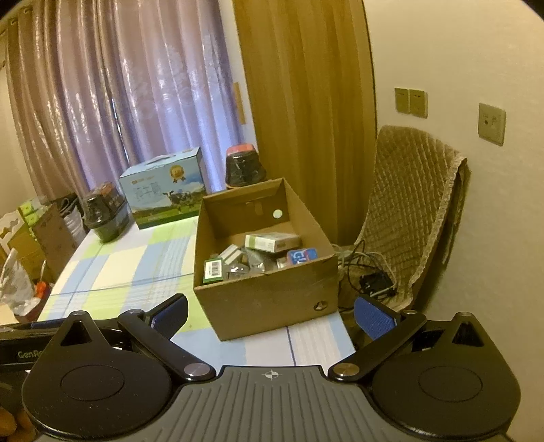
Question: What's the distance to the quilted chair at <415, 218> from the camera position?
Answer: 72.9 cm

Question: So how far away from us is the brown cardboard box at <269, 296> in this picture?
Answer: 36.6 cm

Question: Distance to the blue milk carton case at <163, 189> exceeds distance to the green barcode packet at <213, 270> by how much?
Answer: 36.0 cm

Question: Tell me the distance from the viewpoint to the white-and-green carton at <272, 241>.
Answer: 49.8 cm

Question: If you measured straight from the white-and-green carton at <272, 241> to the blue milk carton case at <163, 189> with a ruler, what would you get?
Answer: 45.5 cm

